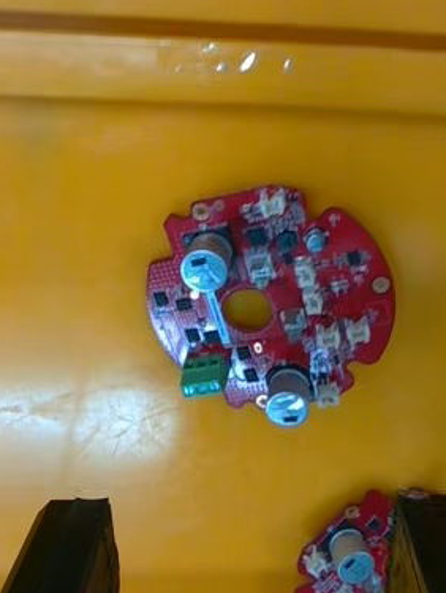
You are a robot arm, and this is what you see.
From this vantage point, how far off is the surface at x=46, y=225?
22.4 centimetres.
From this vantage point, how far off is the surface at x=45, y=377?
25.4 centimetres.
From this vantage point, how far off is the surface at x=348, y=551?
27.1 centimetres.
